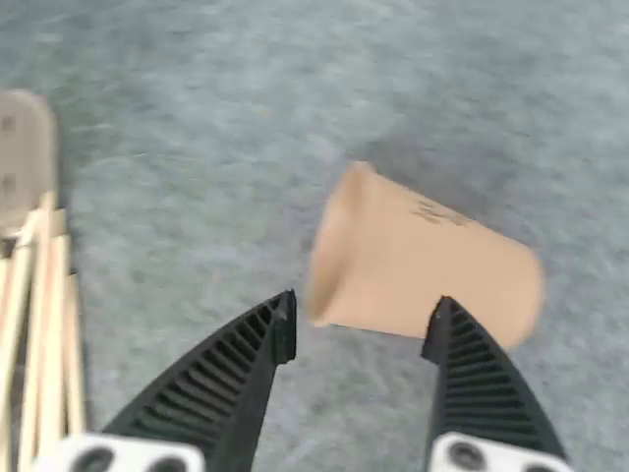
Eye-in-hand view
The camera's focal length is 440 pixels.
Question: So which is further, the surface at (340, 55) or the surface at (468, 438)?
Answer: the surface at (340, 55)

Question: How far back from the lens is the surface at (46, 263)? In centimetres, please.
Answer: 22.3 centimetres

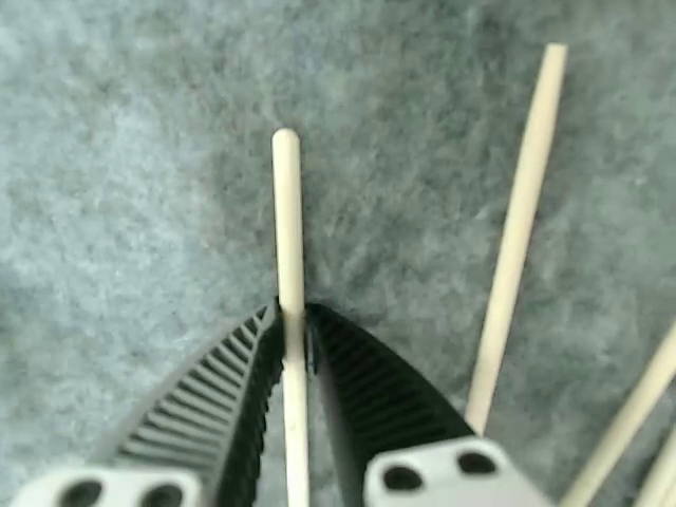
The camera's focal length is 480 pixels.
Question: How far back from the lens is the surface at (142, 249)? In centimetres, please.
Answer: 11.5 centimetres

